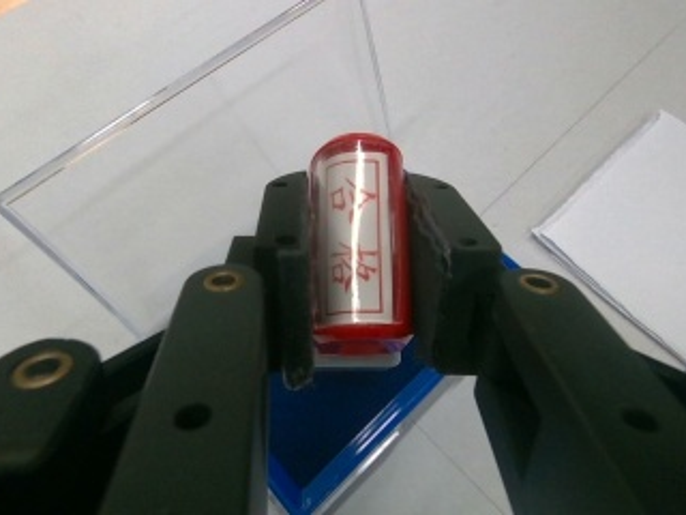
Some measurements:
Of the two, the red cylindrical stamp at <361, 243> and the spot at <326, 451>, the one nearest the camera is the red cylindrical stamp at <361, 243>.
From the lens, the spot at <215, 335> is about 6.6 cm away.
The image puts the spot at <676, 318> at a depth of 20.4 cm.
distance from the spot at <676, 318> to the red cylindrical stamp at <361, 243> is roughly 17.6 cm
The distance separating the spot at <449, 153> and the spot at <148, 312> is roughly 16.6 cm.
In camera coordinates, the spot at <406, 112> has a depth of 25.3 cm.
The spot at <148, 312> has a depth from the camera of 20.4 cm.
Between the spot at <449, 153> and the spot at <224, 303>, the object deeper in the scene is the spot at <449, 153>.
